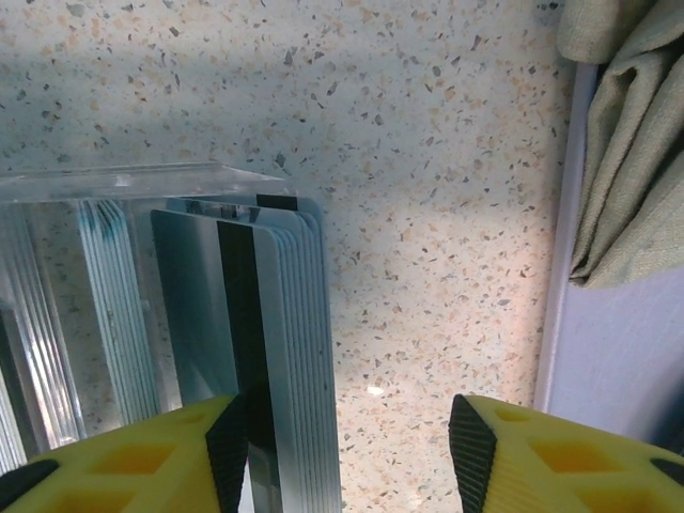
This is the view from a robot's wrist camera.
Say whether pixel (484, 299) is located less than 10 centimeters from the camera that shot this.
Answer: Nope
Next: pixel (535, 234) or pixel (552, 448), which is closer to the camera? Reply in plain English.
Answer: It's pixel (552, 448).
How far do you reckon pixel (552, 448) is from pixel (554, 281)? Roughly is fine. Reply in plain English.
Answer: They're about 10 centimeters apart.
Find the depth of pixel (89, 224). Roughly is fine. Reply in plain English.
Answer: About 8 centimeters from the camera.
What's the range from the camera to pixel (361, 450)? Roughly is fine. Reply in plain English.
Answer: About 17 centimeters from the camera.
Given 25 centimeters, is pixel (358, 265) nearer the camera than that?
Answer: Yep
